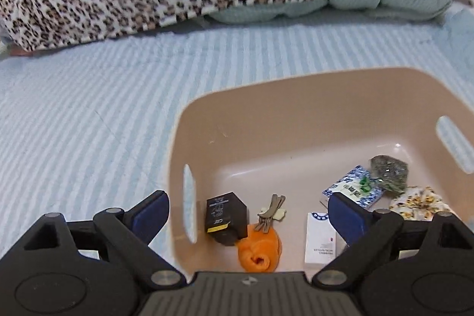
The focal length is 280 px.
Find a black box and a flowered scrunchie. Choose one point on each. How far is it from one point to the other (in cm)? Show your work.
Black box: at (225, 216), depth ~ 26.9 cm
Flowered scrunchie: at (418, 202), depth ~ 26.9 cm
Gap across the image ~ 21.3 cm
Depth gap = 26.9 - 26.9 = 0.0 cm
Distance = sqrt(gap across the image**2 + depth gap**2) = sqrt(21.3**2 + 0.0**2) = 21.3 cm
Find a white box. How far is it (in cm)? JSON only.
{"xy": [320, 238], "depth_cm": 27.1}
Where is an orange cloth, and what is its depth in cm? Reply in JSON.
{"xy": [261, 250], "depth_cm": 26.0}
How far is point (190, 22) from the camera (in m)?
0.65
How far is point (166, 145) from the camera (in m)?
0.38
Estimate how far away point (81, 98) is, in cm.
47.0
